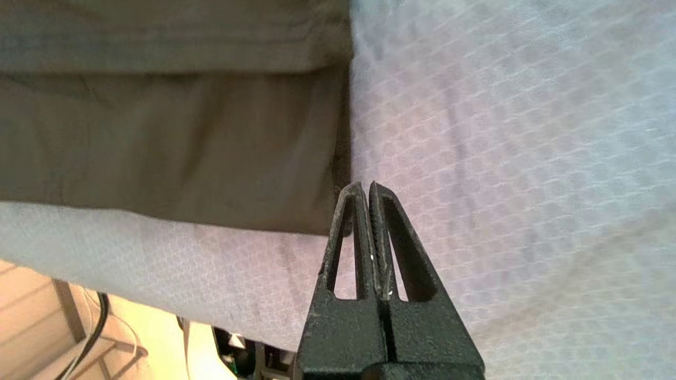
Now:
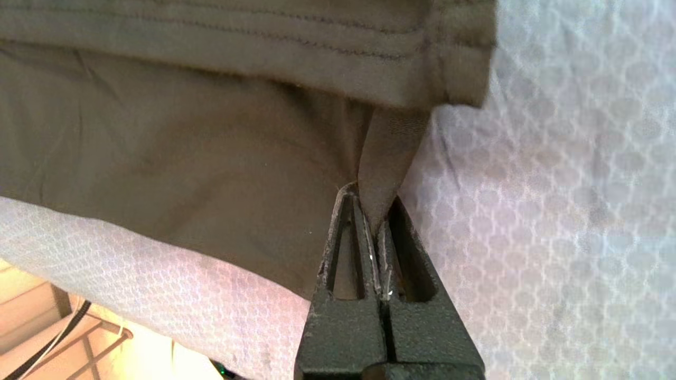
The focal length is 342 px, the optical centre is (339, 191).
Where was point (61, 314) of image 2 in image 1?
[75, 340]
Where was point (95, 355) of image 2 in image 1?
[112, 376]
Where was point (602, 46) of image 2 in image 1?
[435, 30]
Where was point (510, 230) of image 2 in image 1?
[408, 167]
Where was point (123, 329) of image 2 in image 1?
[137, 347]
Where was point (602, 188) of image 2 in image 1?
[457, 127]
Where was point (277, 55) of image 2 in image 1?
[226, 60]
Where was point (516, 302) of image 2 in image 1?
[424, 222]
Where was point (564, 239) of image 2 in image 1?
[443, 168]
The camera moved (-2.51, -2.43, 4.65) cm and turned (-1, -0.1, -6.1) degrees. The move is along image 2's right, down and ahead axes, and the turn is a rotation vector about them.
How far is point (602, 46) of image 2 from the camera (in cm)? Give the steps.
Same point in image 1: (435, 30)
Lens distortion: small
Without the rotation = (435, 30) rotated by (1, 0.1, 6.1) degrees = (453, 34)
Parallax in x = 453 - 602 = -149 px
Pixels from centre = 453 - 339 = 114 px
Depth = (focal length * move right - pixels from centre * move ahead) / parallax = (342 * (-2.51) - 114 * 4.65) / (-149) = (-858.42 - 530.1) / (-149) = -1388.52 / (-149) = 9.3 cm
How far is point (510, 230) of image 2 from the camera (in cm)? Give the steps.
Same point in image 1: (408, 167)
Lens distortion: small
Without the rotation = (408, 167) rotated by (1, 0.1, 6.1) degrees = (411, 169)
Parallax in x = 411 - 510 = -99 px
Pixels from centre = 411 - 339 = 72 px
Depth = (focal length * move right - pixels from centre * move ahead) / parallax = (342 * (-2.51) - 72 * 4.65) / (-99) = (-858.42 - 334.8) / (-99) = -1193.22 / (-99) = 12.1 cm
